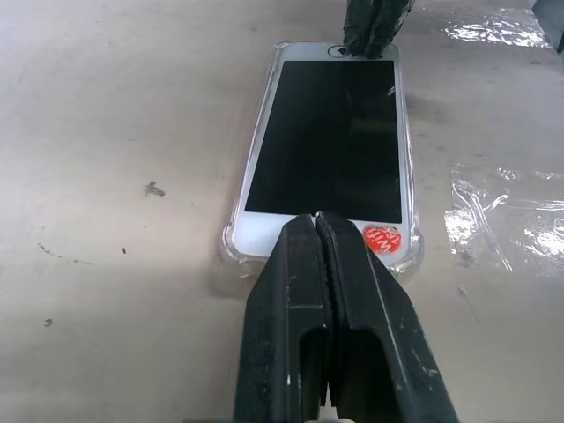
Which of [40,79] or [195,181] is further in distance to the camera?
[40,79]

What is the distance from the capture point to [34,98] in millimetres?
159

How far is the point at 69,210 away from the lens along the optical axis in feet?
0.403

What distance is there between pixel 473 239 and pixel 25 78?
0.690 ft

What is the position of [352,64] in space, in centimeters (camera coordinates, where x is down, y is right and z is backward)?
(-6.8, 3.2, -15.8)

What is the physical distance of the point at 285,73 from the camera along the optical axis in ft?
0.512

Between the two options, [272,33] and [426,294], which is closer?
[426,294]

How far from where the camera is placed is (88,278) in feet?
0.356

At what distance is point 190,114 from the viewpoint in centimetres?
14.9

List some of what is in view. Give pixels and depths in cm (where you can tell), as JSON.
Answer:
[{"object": "phone", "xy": [328, 142]}, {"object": "case", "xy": [256, 132], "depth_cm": 13.6}]

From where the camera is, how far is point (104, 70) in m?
0.170

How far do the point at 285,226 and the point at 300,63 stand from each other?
0.102 metres

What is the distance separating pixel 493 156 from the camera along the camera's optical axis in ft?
0.449

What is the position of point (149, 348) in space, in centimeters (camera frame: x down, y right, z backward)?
(3.8, -3.7, -9.7)

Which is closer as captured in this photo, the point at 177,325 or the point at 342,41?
the point at 177,325

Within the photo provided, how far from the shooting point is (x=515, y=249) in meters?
0.114

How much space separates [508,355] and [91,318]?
0.119 meters

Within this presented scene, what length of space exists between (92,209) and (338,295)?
0.099 meters
